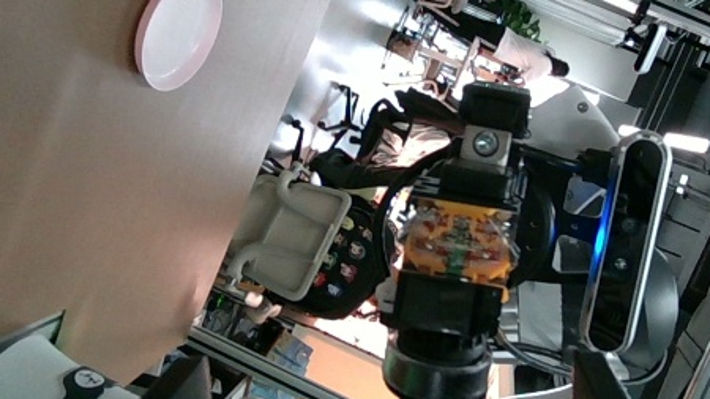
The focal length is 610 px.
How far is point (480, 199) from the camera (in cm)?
34.2
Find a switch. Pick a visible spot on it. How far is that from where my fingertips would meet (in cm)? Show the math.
Where the fingertips would meet: pixel (395, 364), depth ≈ 16.4 cm
Switch: pixel (459, 242), depth ≈ 32.8 cm
Forward = object depth - fingertip depth = 32.8 - 16.4 = 16.4 cm
Right of the fingertips ≈ 2.4 cm
Down from the fingertips ≈ -0.4 cm
Total distance = √(forward² + right² + down²) = √(16.4² + 2.4² + (-0.4)²) = 16.6 cm
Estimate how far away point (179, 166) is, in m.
1.099
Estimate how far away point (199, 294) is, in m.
1.481
